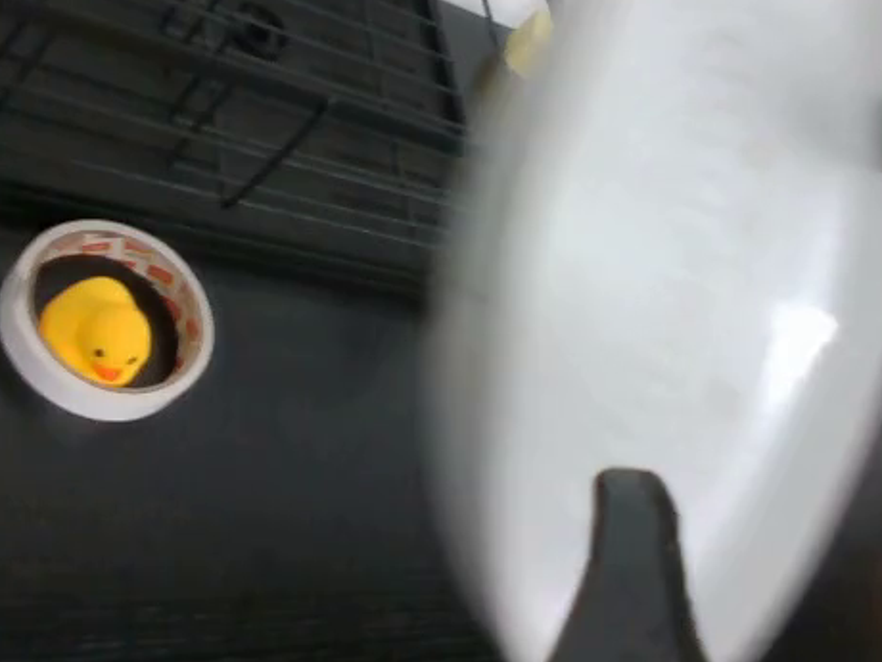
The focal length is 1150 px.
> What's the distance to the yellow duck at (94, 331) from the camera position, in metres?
It's 0.510 m away.
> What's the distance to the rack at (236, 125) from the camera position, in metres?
It's 0.660 m away.
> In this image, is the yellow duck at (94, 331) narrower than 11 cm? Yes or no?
Yes
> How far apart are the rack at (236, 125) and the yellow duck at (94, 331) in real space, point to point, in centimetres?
Somewhere around 18.8 cm.
